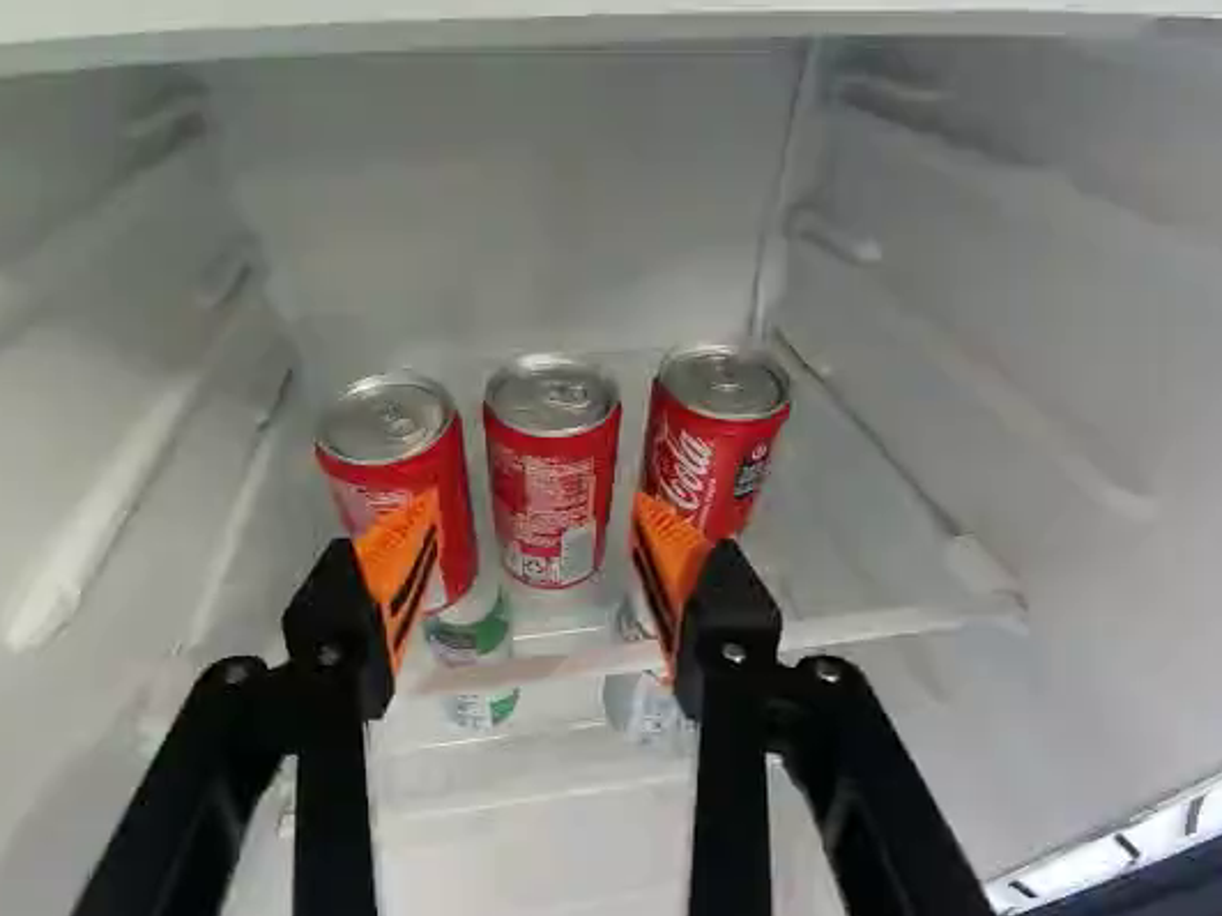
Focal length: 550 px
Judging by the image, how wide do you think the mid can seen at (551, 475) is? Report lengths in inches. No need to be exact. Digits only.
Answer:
2
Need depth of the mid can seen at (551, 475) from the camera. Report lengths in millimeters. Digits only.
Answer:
221
